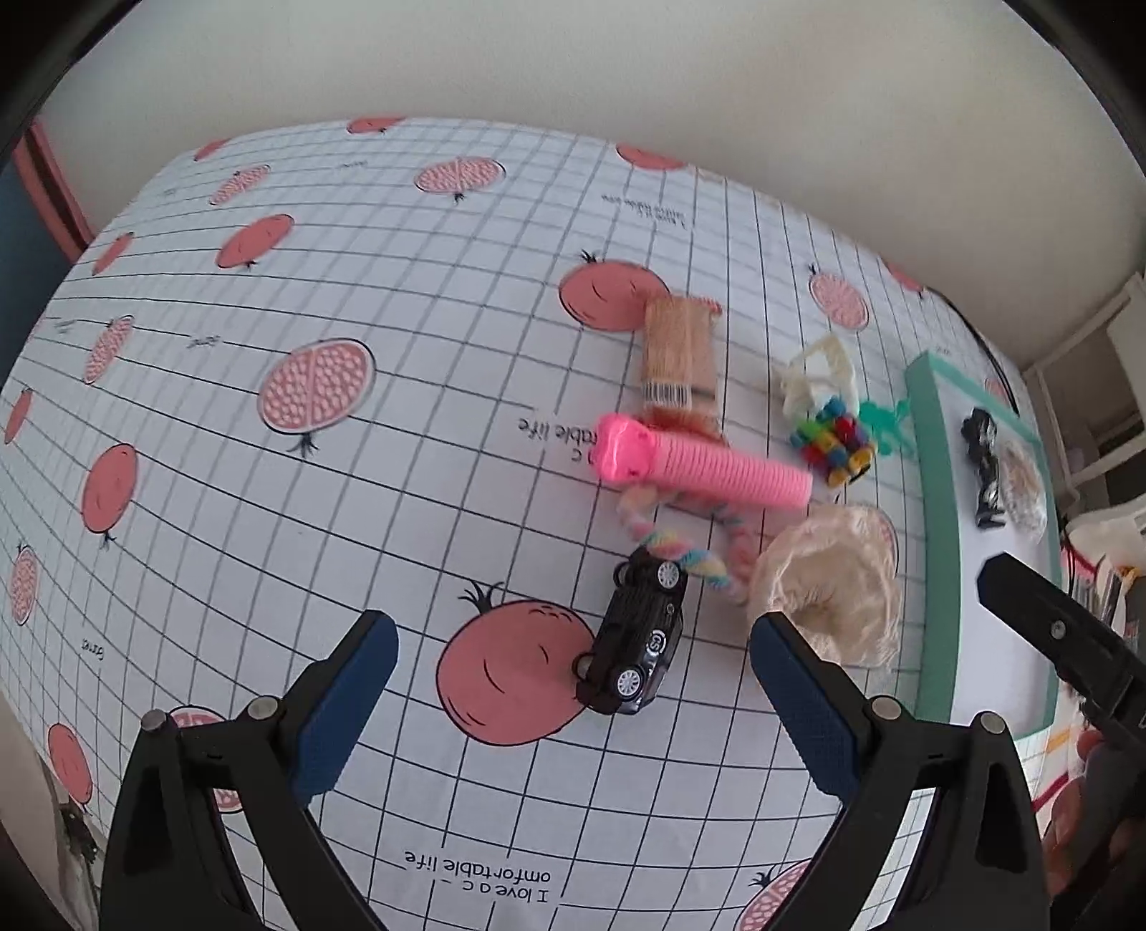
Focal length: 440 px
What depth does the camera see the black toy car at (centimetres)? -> 15.3 centimeters
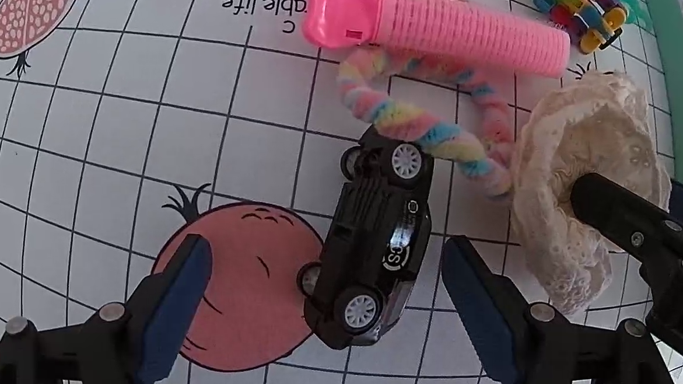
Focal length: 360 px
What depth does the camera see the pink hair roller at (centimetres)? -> 11.4 centimeters
